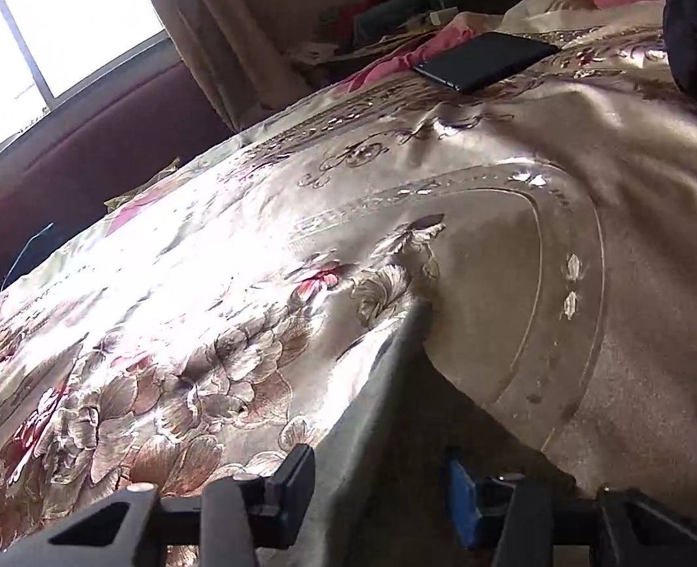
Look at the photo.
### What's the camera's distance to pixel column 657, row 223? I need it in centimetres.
Roughly 20.4 centimetres from the viewpoint.

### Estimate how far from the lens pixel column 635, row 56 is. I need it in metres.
Estimated at 0.392 metres.

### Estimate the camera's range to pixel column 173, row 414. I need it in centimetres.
The camera is 26.2 centimetres from pixel column 173, row 414.

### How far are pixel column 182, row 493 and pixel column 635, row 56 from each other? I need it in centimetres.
It comes to 53.3 centimetres.

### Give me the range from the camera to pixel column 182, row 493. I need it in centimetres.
Maybe 20.9 centimetres.

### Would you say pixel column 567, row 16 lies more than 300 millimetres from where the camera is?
yes

